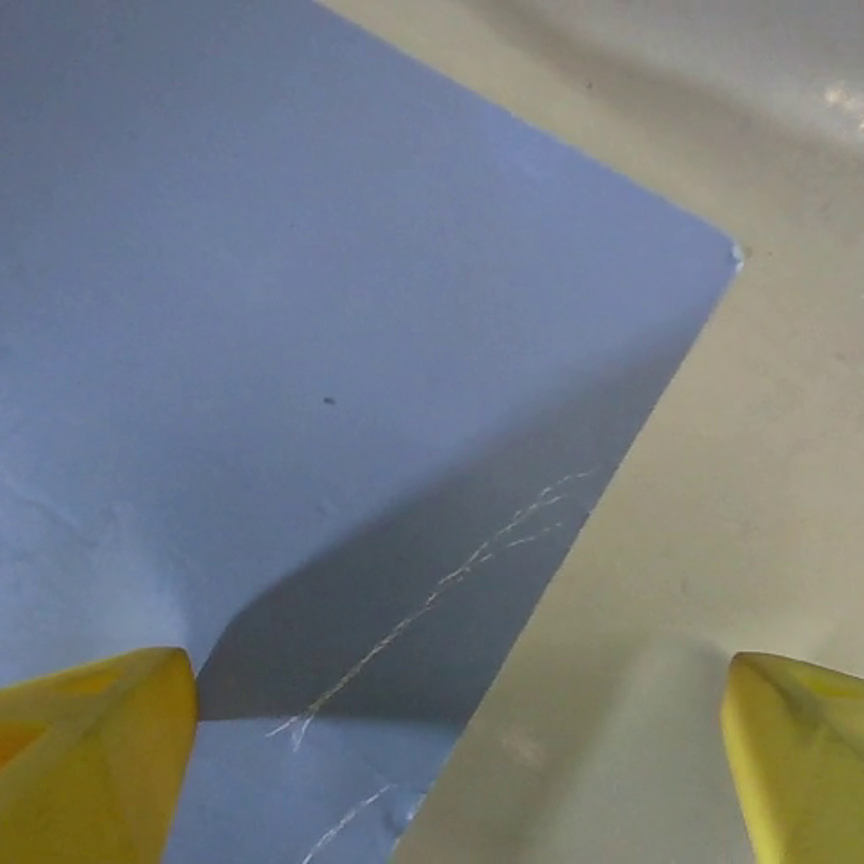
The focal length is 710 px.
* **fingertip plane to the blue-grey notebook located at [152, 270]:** 19 mm.
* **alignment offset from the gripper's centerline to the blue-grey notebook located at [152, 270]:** 39 mm left, then 51 mm up.
